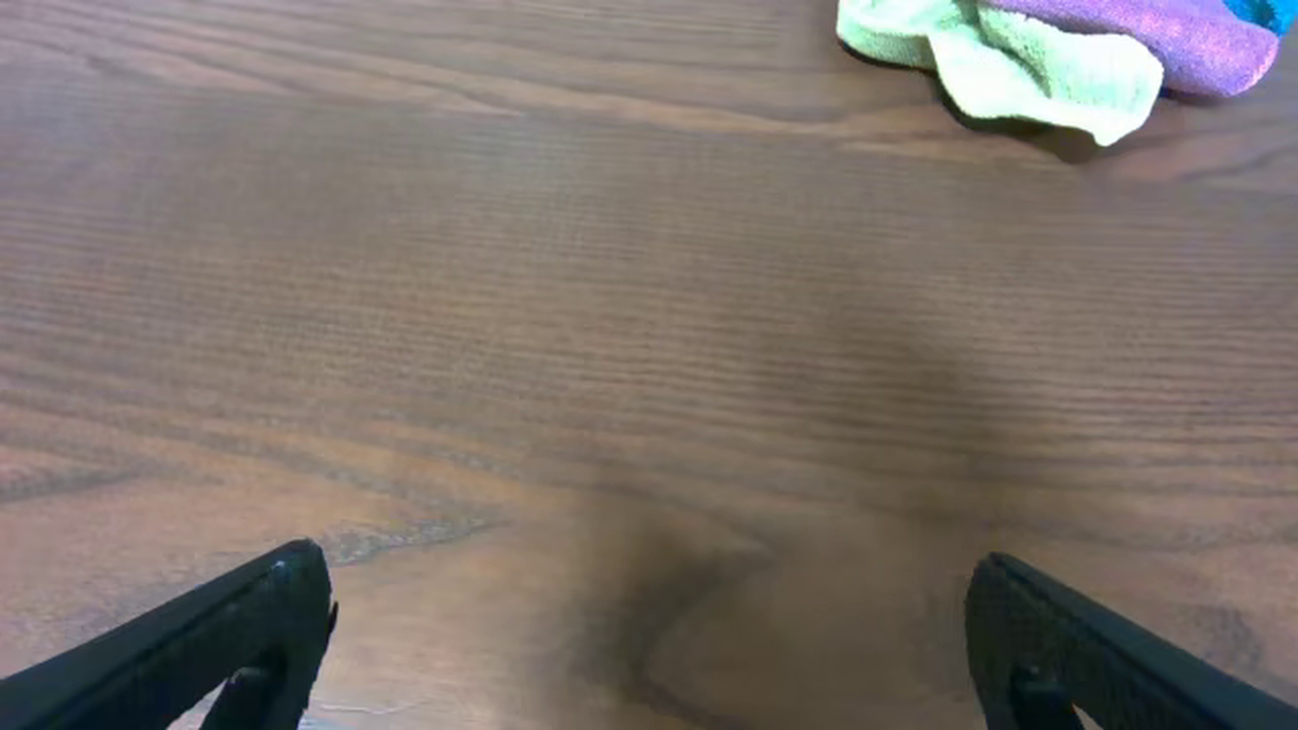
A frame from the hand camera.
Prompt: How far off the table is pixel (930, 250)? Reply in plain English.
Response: It's 0.0cm up.

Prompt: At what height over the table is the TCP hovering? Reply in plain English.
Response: The tips are 9.2cm up.

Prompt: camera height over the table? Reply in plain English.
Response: It's 19.1cm up.

